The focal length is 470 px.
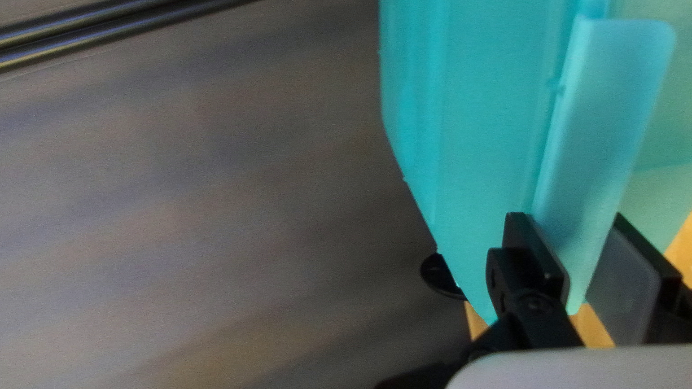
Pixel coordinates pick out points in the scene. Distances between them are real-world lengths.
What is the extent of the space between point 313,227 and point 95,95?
30.1cm

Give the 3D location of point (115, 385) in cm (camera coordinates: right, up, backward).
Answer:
(-31.3, -26.1, -65.5)

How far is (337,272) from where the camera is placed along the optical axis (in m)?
0.691

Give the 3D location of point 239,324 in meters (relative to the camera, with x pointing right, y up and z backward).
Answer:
(-0.151, -0.185, -0.675)

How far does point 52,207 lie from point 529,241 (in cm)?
58.4

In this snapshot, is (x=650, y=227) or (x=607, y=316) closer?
(x=607, y=316)

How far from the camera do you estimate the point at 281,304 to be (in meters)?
0.683

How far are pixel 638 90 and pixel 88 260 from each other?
628 mm

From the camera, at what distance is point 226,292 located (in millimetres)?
655

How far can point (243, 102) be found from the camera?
0.585 m

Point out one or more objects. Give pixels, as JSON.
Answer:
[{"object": "lunch box", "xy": [487, 120]}]

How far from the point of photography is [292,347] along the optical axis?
0.709 meters

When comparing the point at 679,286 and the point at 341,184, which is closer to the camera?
the point at 679,286

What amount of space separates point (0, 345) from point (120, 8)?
0.431 meters

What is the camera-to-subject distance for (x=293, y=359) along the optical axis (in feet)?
2.352

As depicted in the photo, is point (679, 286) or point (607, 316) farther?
point (607, 316)

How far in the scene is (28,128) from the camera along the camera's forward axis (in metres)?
0.536

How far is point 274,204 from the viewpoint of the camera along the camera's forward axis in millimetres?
634
